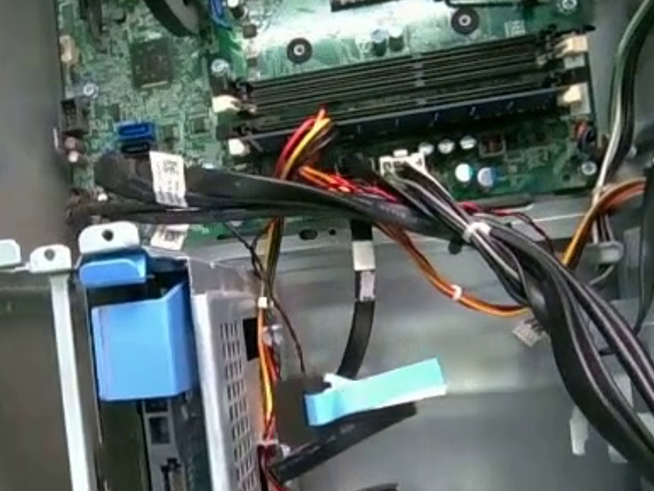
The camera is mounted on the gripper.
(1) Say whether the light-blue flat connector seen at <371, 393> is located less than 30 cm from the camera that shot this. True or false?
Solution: True
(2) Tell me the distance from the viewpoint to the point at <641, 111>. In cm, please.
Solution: 31.1
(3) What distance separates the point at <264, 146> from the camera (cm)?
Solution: 30.3
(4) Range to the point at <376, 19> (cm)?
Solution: 32.0
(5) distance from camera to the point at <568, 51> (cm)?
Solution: 29.4
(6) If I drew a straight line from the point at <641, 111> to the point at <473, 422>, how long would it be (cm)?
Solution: 15.6
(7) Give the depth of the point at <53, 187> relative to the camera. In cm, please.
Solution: 31.0
